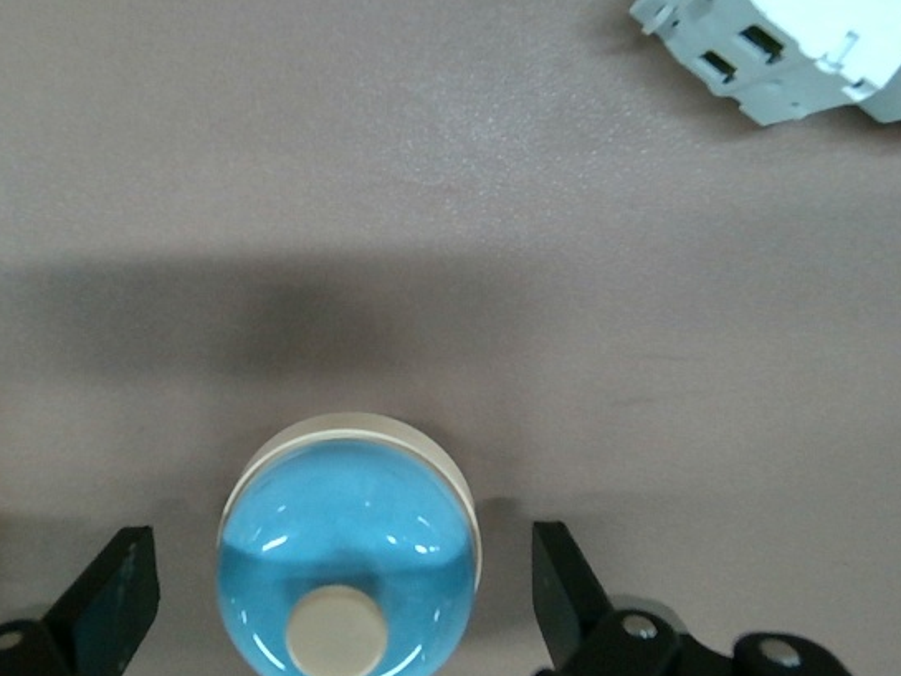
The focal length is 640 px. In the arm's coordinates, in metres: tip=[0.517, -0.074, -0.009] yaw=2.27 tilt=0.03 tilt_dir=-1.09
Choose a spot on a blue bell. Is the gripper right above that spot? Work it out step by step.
Blue bell: at (349, 549)
Spot straight below the gripper: (343, 536)
Error right in the image ≈ 0.004 m
Error up in the image ≈ 0.016 m (measured parallel to the ground, though from here the point appears below the landing spot)
Image right, in the arm's axes = (cos(yaw), sin(yaw)) = (cos(2.27), sin(2.27)) = (-0.644, 0.765)
Image up, in the arm's axes = (-sin(yaw), cos(yaw)) = (-0.765, -0.644)
Move = error right × image right + error up × image up = 0.004 × (-0.644, 0.765) + 0.016 × (-0.765, -0.644) = (-0.015, -0.007) m
Goal = tip + move = (0.517, -0.074) + (-0.015, -0.007) = (0.502, -0.081) m
Distance to move = √((-0.015)² + (-0.007)²) = 0.017 m
Lined up (within 0.02 m)? 0.017 < 0.02, so yes
